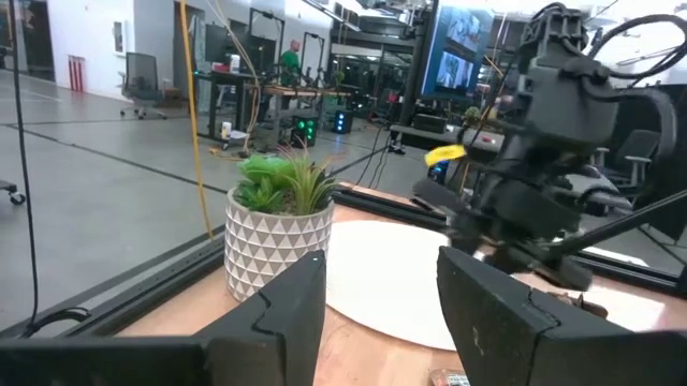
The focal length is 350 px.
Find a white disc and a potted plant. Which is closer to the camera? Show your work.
White disc: at (382, 253), depth: about 60.9 cm
Potted plant: at (280, 207), depth: about 40.9 cm
Comparison: 40.9 < 60.9
Closer to the camera: potted plant
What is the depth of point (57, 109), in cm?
486.0
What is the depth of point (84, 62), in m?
5.517
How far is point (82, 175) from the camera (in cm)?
290.3
